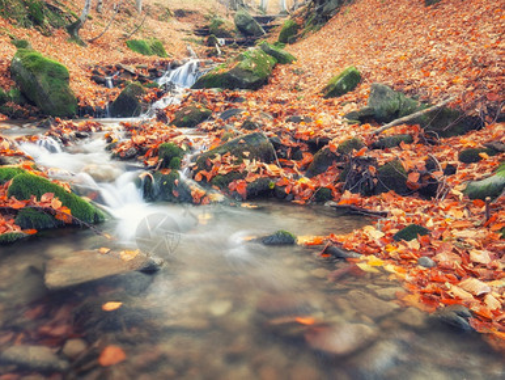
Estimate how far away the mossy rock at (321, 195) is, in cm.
533.2
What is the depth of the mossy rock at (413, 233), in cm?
344.9
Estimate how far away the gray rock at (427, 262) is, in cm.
291.8
